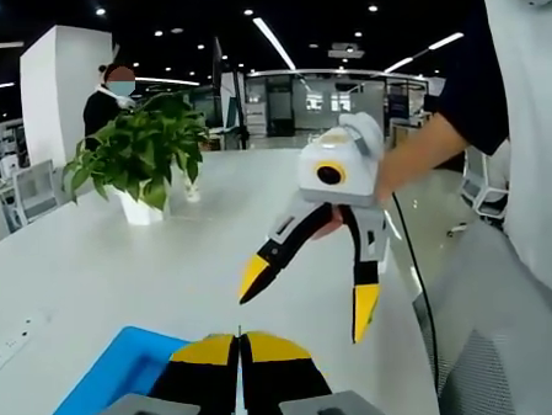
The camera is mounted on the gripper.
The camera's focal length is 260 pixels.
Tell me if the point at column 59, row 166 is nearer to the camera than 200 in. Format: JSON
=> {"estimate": true}
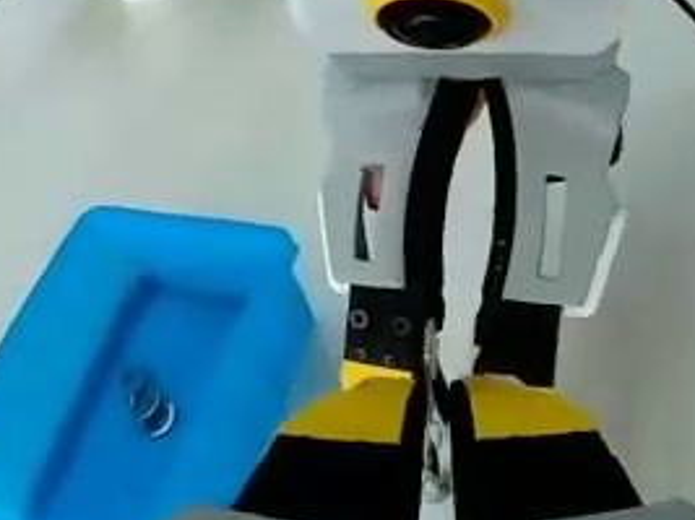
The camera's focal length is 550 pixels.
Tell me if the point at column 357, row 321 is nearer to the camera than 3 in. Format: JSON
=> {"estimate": false}
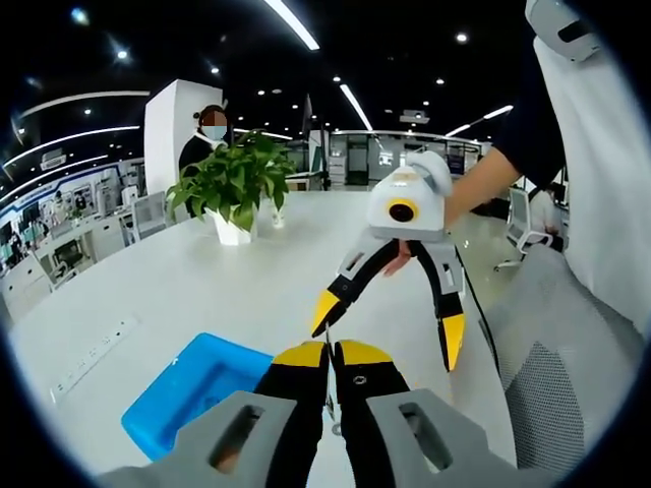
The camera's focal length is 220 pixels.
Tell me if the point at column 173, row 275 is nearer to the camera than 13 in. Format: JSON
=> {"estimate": false}
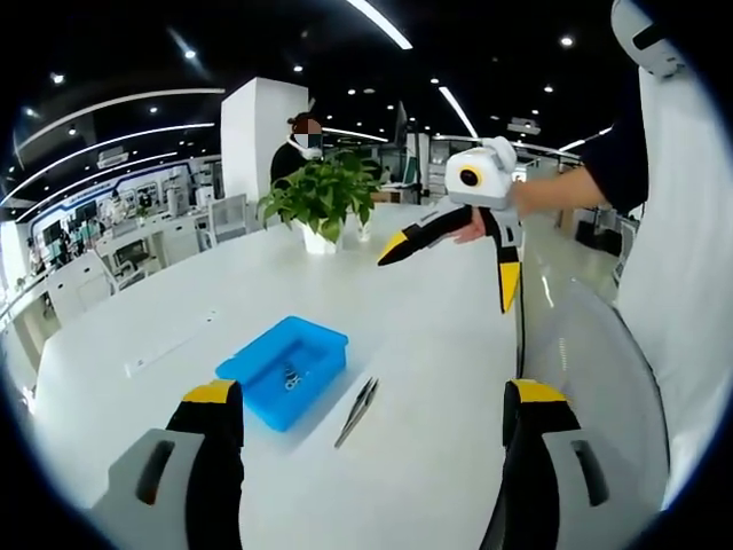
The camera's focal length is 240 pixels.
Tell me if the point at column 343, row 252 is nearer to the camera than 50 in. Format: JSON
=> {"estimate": true}
